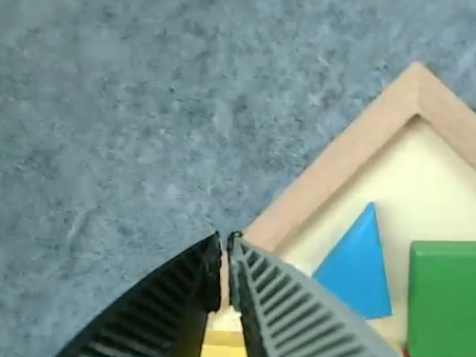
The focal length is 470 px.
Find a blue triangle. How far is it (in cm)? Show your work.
Location: (358, 262)
Endpoints: (316, 269), (383, 259)
Span in the image = sqrt((383 - 316)**2 + (269 - 259)**2) = 68 px
Physical span ~ 2.0 cm
Depth = focal length * physical span / span in the image = 470 * 2.0 / 68 = 13.8 cm
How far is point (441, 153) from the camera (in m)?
0.135
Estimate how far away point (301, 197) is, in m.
0.142
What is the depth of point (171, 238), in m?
0.159
